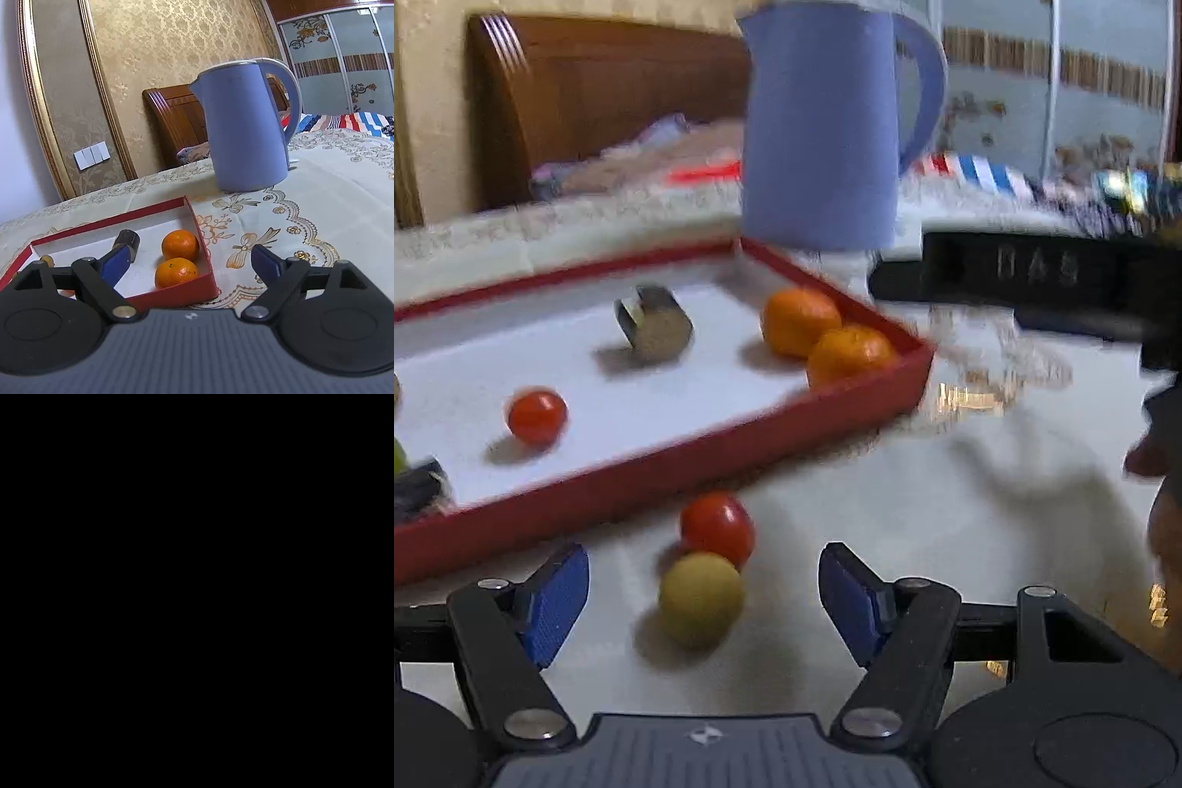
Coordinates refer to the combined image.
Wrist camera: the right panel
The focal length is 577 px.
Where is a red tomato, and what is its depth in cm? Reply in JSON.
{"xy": [536, 414], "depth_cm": 24.0}
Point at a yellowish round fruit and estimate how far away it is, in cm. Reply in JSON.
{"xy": [700, 598], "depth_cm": 16.7}
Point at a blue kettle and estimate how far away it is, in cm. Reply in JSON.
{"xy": [822, 129], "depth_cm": 43.0}
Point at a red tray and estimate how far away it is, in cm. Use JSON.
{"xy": [588, 492], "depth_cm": 19.7}
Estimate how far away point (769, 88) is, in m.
0.433
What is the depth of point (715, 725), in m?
0.061
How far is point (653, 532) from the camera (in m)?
0.213
